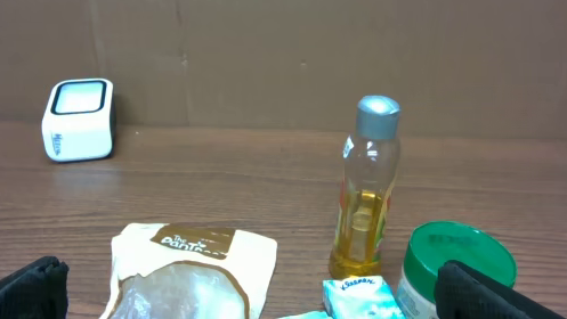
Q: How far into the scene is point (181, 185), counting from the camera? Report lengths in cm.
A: Depth: 46.9 centimetres.
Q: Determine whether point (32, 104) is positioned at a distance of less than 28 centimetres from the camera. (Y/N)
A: N
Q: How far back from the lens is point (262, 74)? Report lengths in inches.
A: Roughly 23.3 inches.
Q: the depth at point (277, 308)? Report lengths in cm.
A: Close to 31.0 centimetres.
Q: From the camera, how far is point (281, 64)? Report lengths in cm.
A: 58.3 centimetres from the camera.
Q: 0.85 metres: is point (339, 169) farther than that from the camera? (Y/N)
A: N
